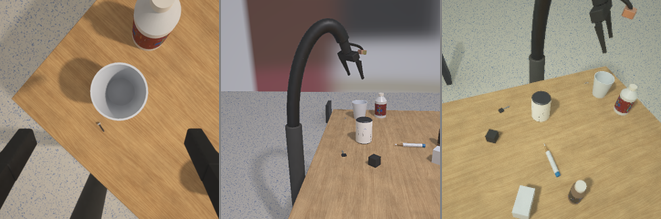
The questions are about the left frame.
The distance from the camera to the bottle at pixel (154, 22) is 23.7 cm.
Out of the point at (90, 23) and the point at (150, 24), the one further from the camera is the point at (90, 23).
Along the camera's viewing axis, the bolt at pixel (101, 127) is 37.2 cm out.
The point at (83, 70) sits 36.8 cm from the camera.
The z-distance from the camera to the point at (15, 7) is 126.6 cm.
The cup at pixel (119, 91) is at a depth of 36.1 cm.
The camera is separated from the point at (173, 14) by 23.3 cm.
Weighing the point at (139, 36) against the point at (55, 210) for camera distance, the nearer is the point at (139, 36).
